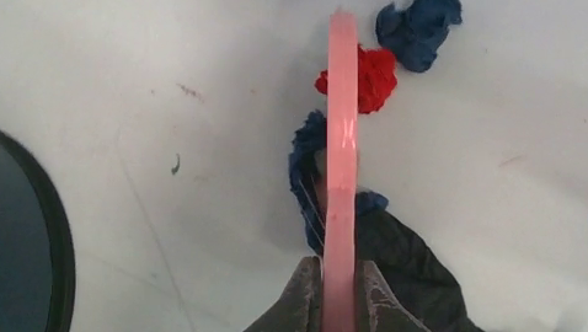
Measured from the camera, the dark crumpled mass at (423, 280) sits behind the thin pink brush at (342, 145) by 0.135 m.
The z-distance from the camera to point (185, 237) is 0.308 m.
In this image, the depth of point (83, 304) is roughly 0.316 m.
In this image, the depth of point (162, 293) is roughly 0.303 m.
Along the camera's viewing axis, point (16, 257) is 0.293 m out.
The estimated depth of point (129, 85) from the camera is 0.344 m.
